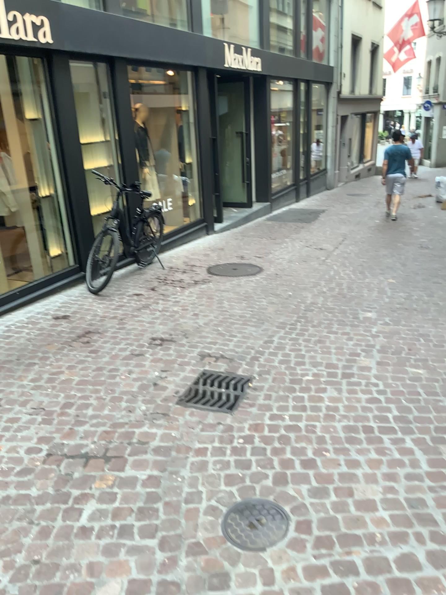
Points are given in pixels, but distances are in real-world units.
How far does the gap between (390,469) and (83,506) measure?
4.73ft

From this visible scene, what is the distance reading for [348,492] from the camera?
7.32 feet

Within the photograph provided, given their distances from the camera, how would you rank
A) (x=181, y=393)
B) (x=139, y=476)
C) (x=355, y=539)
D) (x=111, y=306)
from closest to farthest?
(x=355, y=539) < (x=139, y=476) < (x=181, y=393) < (x=111, y=306)

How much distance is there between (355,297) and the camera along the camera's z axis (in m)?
4.87

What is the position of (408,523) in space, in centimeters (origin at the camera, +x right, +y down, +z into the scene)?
(77, 95, 204)

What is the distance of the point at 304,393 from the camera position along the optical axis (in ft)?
10.3

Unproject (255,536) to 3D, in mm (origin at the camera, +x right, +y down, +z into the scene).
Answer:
(136, 1001, 2016)

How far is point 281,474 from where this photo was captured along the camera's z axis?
7.82 ft

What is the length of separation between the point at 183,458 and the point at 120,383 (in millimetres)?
966

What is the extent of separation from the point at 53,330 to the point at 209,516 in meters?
2.65

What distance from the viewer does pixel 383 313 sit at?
14.5 feet

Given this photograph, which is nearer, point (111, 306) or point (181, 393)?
point (181, 393)

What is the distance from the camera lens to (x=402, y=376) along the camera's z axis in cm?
327

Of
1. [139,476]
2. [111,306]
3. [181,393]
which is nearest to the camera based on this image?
[139,476]

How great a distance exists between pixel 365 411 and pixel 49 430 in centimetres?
183

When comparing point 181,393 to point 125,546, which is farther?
point 181,393

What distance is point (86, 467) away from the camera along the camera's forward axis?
2.50 meters

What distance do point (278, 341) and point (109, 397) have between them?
1.44 meters

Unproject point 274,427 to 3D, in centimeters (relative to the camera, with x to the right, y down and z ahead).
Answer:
(29, 77, 278)

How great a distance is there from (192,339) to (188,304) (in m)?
0.83

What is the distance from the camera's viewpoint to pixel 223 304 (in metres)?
4.82

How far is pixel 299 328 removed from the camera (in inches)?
165
